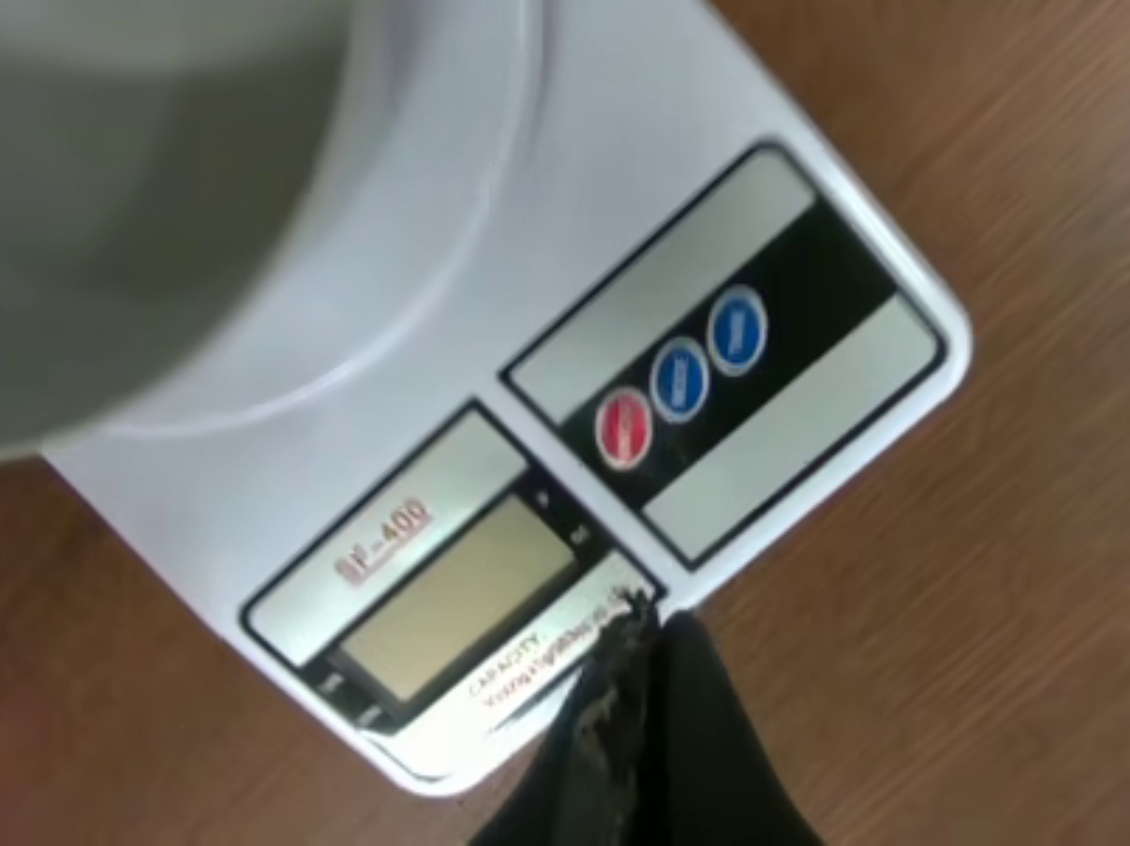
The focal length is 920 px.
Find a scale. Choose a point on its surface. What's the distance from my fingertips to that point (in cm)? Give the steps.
Where the fingertips would meet: at (663, 664), depth ~ 9.5 cm
Scale: at (543, 423), depth ~ 17.6 cm
Ahead = object depth - fingertip depth = 17.6 - 9.5 = 8.1 cm
Right of the fingertips ~ -2.4 cm
Down from the fingertips ~ -1.8 cm
Distance = sqrt(ahead**2 + right**2 + down**2) = sqrt(8.1**2 + (-2.4)**2 + (-1.8)**2) = 8.6 cm
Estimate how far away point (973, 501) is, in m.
0.195
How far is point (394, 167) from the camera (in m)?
0.153
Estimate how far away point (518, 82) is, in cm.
15.8
